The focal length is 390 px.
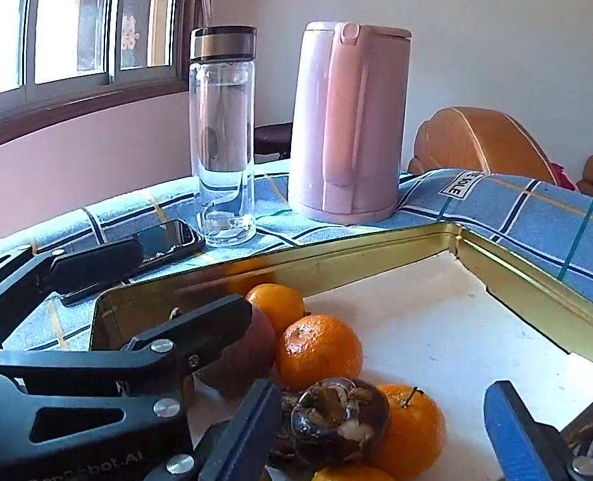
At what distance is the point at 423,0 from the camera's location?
198.1 centimetres

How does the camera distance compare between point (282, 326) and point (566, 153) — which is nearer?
point (282, 326)

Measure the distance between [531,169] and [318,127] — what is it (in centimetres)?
100.6

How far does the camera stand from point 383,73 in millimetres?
367

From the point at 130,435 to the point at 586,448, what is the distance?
0.728 ft

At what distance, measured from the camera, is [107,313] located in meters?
0.222

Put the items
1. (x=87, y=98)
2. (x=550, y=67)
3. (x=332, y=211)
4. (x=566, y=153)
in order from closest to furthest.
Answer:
(x=332, y=211) → (x=87, y=98) → (x=550, y=67) → (x=566, y=153)

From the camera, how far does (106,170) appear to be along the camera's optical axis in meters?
1.454

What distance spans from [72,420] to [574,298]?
27.2 centimetres

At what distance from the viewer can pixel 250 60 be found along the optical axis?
346mm

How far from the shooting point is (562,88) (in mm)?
1960

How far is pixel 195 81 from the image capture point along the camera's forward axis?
34.1 cm

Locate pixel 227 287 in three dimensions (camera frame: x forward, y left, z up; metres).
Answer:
(0.256, 0.047, -0.031)

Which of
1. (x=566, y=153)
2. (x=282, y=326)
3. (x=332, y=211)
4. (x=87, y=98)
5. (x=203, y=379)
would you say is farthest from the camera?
(x=566, y=153)

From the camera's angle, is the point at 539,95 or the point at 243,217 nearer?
the point at 243,217

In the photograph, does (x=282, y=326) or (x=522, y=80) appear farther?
(x=522, y=80)

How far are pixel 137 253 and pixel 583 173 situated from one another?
279.8 centimetres

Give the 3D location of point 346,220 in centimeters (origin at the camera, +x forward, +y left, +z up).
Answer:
(43.7, -5.6, 2.2)

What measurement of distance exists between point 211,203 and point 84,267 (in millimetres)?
218

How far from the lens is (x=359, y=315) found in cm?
26.6

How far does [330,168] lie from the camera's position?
1.198 ft

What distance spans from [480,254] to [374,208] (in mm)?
170

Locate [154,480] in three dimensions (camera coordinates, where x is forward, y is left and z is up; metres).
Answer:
(0.070, 0.034, -0.050)
